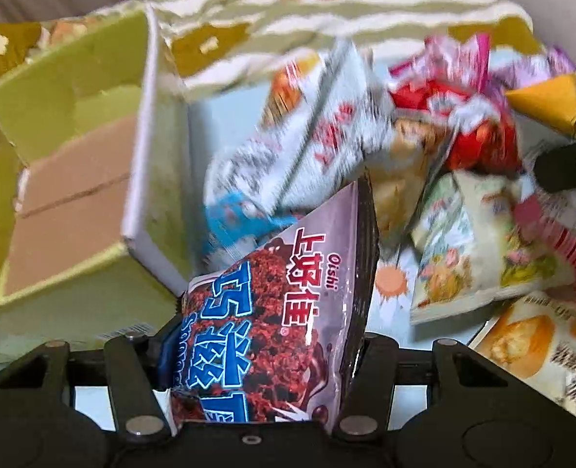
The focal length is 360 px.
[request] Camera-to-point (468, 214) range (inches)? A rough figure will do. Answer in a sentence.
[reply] Point (468, 214) has a depth from the camera of 8 in.
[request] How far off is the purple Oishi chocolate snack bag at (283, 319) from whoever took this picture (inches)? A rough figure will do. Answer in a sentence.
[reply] The scene depth at the purple Oishi chocolate snack bag at (283, 319) is 4 in.
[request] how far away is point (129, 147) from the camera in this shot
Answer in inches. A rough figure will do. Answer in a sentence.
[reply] From the viewpoint of this photo, point (129, 147) is 14 in away.
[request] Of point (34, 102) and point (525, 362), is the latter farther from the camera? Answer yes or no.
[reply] No.
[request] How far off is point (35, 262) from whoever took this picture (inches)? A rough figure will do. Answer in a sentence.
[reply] Point (35, 262) sits 12 in from the camera.
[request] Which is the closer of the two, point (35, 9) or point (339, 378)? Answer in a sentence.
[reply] From the camera's viewpoint, the closer of point (35, 9) and point (339, 378) is point (339, 378).
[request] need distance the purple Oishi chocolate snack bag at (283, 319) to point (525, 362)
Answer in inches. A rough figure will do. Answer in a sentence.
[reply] distance from the purple Oishi chocolate snack bag at (283, 319) to point (525, 362) is roughly 6 in
